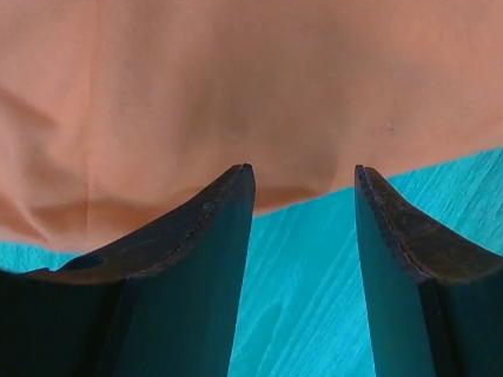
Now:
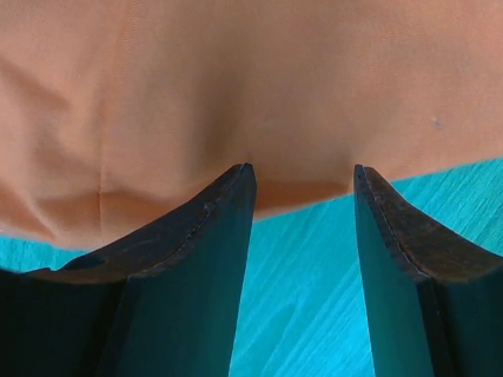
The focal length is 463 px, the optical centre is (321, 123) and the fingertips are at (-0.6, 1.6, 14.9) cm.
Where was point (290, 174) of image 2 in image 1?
[261, 179]
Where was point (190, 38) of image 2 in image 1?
[157, 61]
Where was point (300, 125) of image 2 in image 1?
[265, 135]
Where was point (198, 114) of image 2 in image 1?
[172, 128]
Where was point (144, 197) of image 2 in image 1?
[128, 204]
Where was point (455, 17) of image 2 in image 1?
[395, 30]
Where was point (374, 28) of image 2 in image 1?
[320, 44]
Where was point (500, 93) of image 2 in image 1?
[447, 99]
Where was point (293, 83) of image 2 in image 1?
[254, 96]
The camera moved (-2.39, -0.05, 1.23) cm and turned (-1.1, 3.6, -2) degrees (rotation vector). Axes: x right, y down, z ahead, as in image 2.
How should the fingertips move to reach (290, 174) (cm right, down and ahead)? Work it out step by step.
In image 1: (261, 179)
Lens distortion: small
With the camera's turn undone = (261, 179) rotated by (1.1, -3.6, 2) degrees = (230, 168)
Disparity in x = 230 - 290 = -60 px
Pixels from centre = 230 - 321 = -91 px
Depth = (focal length · move right - pixels from centre · move ahead) / disparity = (463 · (-2.39) - (-91) · 1.23) / (-60) = (-1106.57 - (-111.93)) / (-60) = -994.64 / (-60) = 16.6 cm
Right of the camera = (x - centre x) · depth / focal length = (290 - 321) · 16.6 / 463 = -1.1 cm
Down from the camera = (y - centre y) · depth / focal length = (174 - 123) · 16.6 / 463 = 1.8 cm
Offset = (right, down, depth) - fingertips = (-1.1, 1.8, 16.6) - (-0.6, 1.6, 14.9) = (-0.5, 0.2, 1.7) cm
Between the fingers? maybe
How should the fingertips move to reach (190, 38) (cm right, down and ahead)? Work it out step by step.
In image 1: (157, 61)
Lens distortion: small
With the camera's turn undone = (157, 61) rotated by (1.1, -3.6, 2) degrees = (125, 44)
Disparity in x = 125 - 190 = -65 px
Pixels from centre = 125 - 321 = -196 px
Depth = (focal length · move right - pixels from centre · move ahead) / disparity = (463 · (-2.39) - (-196) · 1.23) / (-65) = (-1106.57 - (-241.08)) / (-65) = -865.49 / (-65) = 13.3 cm
Right of the camera = (x - centre x) · depth / focal length = (190 - 321) · 13.3 / 463 = -3.8 cm
Down from the camera = (y - centre y) · depth / focal length = (38 - 123) · 13.3 / 463 = -2.4 cm
Offset = (right, down, depth) - fingertips = (-3.8, -2.4, 13.3) - (-0.6, 1.6, 14.9) = (-3.2, -4.0, -1.6) cm
Between the fingers? no
